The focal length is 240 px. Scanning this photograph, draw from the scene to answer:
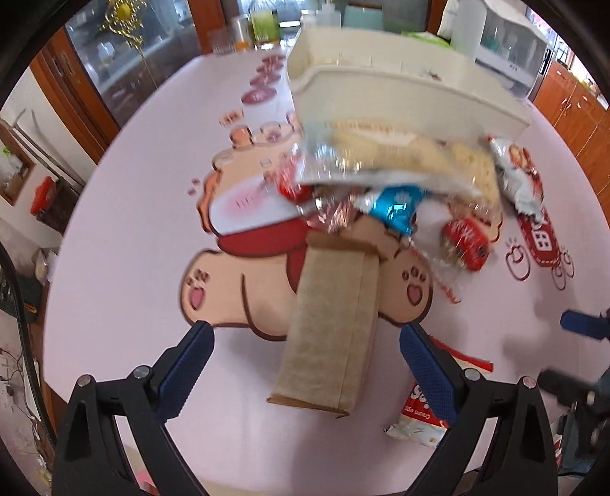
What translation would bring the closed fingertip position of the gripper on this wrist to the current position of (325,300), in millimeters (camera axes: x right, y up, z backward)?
(15, 7, -24)

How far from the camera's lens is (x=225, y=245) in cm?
19.2

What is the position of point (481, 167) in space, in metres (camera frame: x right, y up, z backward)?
(0.184, 0.094, -0.176)

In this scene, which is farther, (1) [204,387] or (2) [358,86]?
(2) [358,86]

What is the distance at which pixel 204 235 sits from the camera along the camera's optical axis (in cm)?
19.8

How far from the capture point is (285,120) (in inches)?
10.15

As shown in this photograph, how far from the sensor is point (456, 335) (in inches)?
5.90

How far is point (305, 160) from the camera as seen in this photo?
0.539 ft

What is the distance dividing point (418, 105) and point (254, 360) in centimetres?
28.5

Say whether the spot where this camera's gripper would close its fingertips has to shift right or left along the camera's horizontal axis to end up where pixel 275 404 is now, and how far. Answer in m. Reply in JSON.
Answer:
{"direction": "left", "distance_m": 0.020}

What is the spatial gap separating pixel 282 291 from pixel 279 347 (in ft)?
0.135

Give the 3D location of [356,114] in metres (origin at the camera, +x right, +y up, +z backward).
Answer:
(0.058, 0.157, -0.216)

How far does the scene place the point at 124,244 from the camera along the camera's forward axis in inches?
8.01

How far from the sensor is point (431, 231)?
186 millimetres

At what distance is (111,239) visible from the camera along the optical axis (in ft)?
0.685

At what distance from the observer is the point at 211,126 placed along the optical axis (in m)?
0.269

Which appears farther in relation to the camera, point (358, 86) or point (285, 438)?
point (358, 86)

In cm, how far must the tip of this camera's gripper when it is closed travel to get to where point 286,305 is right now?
4.1

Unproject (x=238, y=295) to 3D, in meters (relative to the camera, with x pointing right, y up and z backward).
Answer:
(-0.050, -0.029, -0.175)

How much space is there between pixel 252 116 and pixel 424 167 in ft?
0.763

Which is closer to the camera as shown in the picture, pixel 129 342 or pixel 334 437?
pixel 334 437

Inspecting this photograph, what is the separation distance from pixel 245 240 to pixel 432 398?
173 mm

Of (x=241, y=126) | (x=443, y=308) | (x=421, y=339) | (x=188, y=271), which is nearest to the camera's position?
(x=421, y=339)

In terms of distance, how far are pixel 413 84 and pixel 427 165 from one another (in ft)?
0.322

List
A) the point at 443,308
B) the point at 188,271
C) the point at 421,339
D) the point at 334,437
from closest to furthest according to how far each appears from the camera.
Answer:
the point at 421,339, the point at 334,437, the point at 443,308, the point at 188,271

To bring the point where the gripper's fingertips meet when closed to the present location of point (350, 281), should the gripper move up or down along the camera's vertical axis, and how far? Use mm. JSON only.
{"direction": "up", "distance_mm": 19}

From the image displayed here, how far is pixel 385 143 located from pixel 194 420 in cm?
27.0
